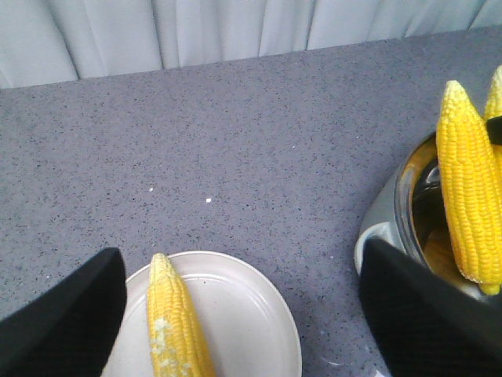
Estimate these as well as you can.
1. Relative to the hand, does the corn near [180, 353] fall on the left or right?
Confirmed: left.
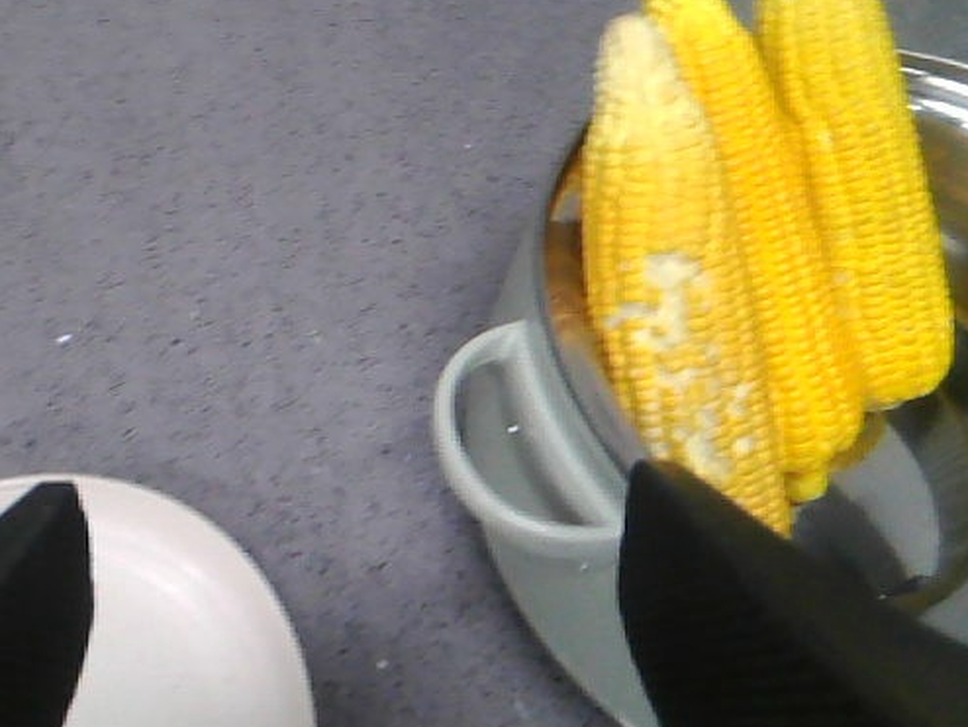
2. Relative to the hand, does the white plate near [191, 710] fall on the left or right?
Confirmed: left.
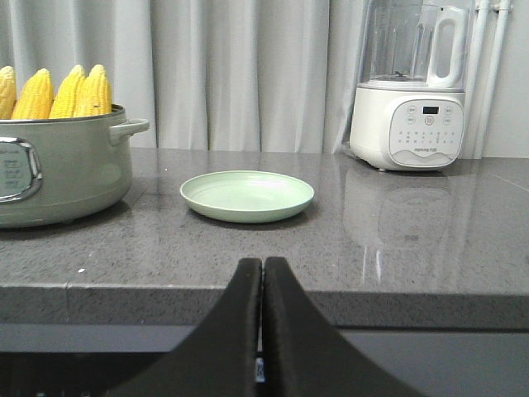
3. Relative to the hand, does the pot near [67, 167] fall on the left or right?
Confirmed: left.
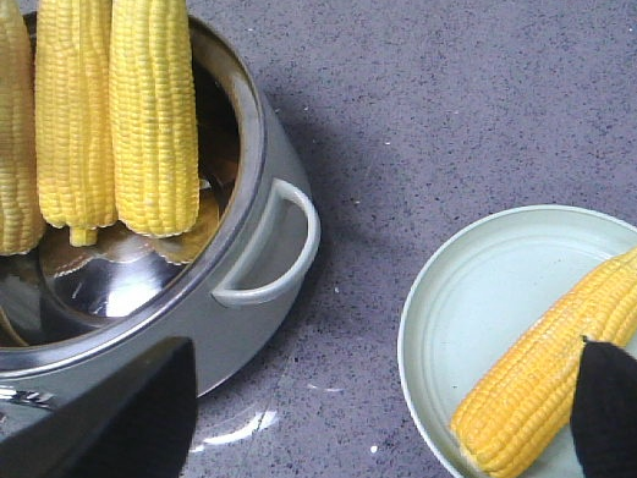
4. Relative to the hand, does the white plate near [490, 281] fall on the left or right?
Confirmed: right.
